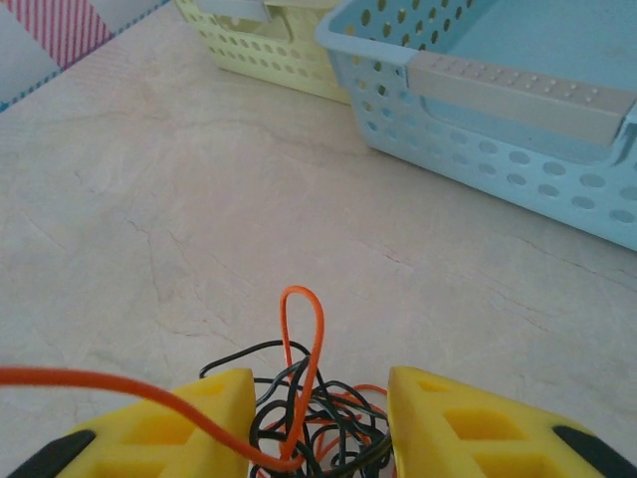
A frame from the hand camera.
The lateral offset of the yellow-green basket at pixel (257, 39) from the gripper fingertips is 4.5 cm to the left.
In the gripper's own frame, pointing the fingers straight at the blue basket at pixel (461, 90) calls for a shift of 5.4 cm to the right and 5.8 cm up.
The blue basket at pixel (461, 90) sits 12.1 cm from the gripper's fingertips.
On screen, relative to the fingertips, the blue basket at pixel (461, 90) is higher.
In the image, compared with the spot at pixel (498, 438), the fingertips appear higher.
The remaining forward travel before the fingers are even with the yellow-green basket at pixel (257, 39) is 25.8 cm.
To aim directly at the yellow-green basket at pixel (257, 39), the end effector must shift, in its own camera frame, up.
